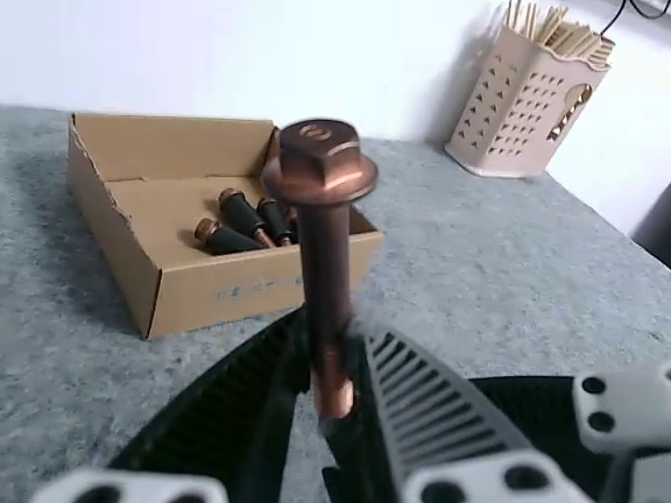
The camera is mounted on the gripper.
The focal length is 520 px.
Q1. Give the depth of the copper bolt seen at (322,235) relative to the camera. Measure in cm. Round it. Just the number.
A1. 11

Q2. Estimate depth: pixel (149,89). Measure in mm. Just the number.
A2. 462

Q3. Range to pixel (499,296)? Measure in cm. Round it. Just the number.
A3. 43

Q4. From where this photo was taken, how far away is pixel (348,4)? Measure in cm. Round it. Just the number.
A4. 50

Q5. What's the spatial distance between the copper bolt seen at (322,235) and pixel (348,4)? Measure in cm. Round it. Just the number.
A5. 46

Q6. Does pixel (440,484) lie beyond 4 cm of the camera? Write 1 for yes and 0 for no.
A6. 1

